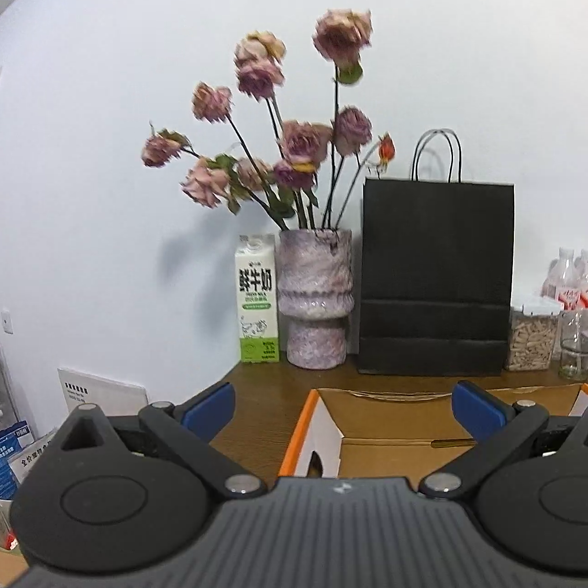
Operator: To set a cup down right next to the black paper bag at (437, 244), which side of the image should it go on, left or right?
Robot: right
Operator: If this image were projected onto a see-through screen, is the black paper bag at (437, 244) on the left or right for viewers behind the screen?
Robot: left
